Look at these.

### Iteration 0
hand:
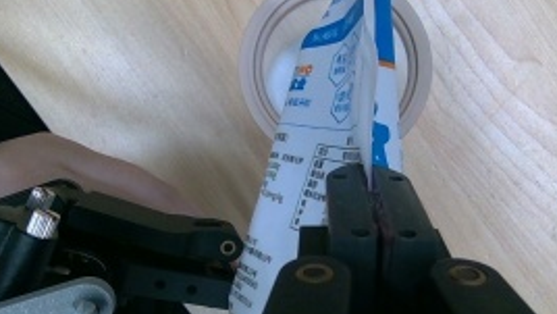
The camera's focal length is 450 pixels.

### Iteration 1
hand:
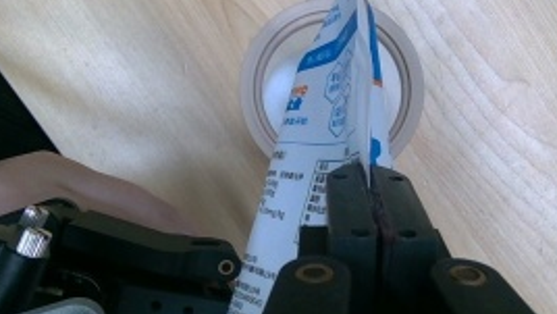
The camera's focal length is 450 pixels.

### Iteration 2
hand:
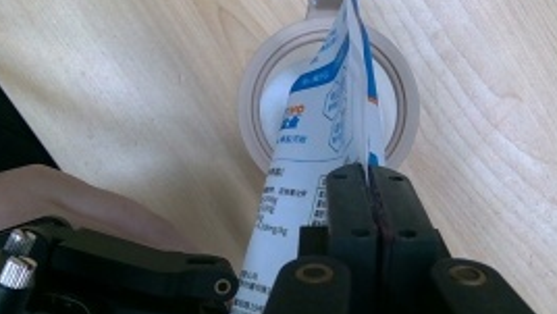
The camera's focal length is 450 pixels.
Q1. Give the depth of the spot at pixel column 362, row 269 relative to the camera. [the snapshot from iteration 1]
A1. The spot at pixel column 362, row 269 is at a depth of 79 millimeters.

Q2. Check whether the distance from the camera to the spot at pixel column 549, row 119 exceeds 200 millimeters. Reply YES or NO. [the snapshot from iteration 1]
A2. YES

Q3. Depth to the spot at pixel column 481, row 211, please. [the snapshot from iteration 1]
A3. The spot at pixel column 481, row 211 appears at a camera distance of 279 millimeters.

